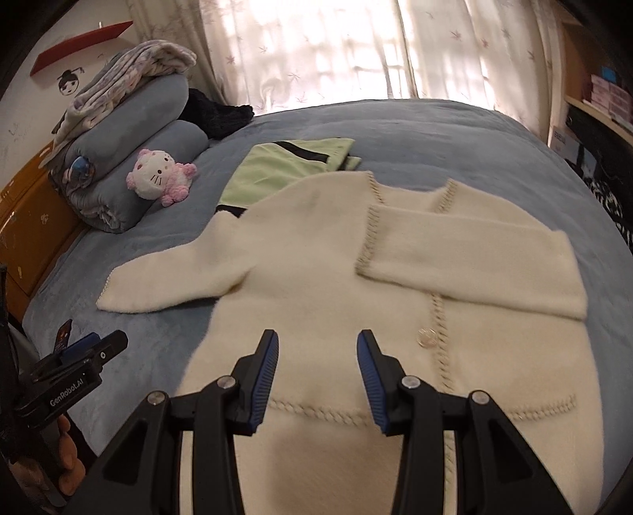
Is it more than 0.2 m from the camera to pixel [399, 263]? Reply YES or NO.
YES
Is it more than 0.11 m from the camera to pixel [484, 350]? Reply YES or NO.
YES
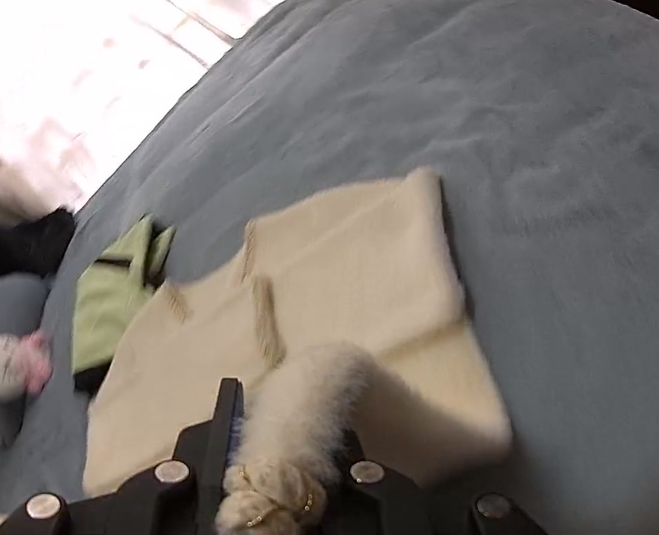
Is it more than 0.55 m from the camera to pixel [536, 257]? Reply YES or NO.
NO
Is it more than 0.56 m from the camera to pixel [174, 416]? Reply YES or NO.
NO
